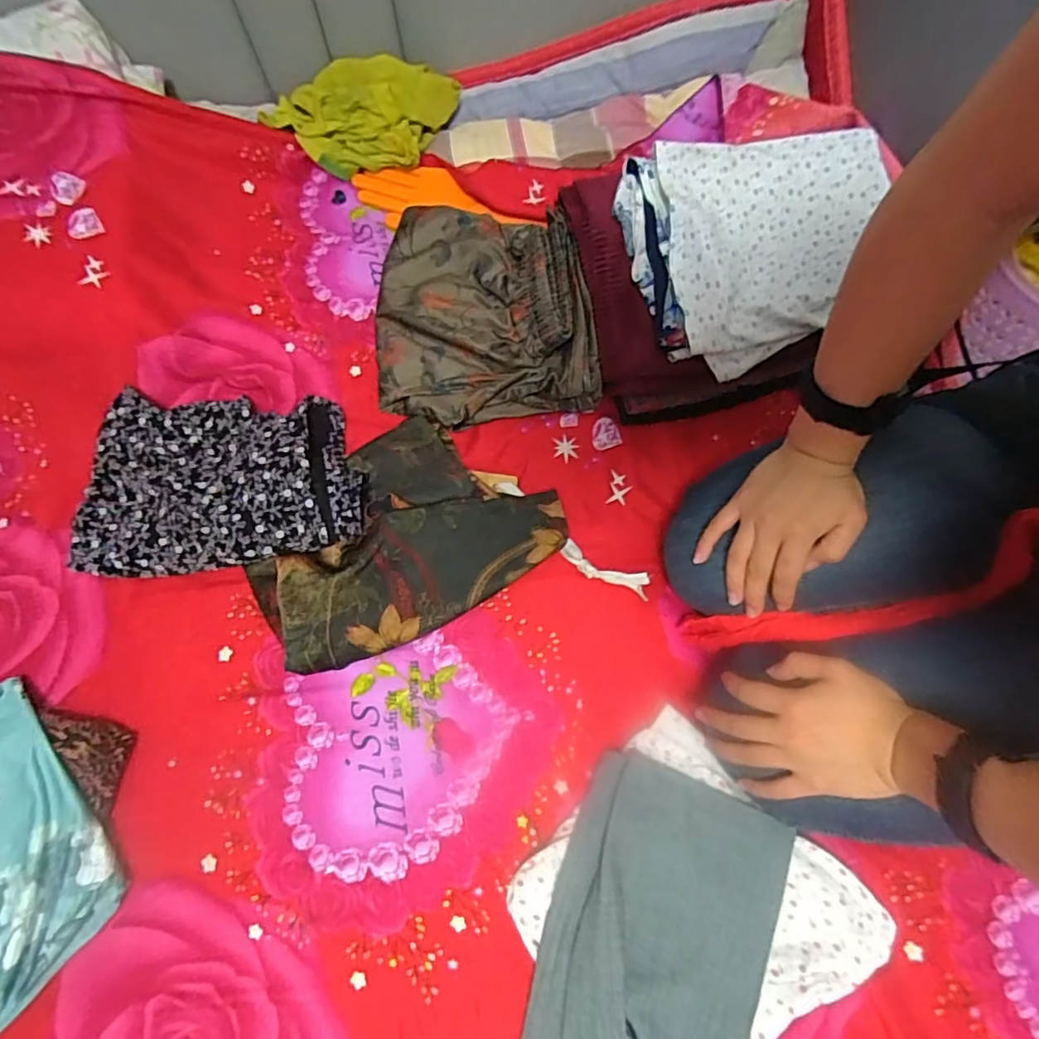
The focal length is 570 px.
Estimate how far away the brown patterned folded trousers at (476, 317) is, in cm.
65.6
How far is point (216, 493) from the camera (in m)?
0.57
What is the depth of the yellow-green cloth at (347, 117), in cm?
73.4
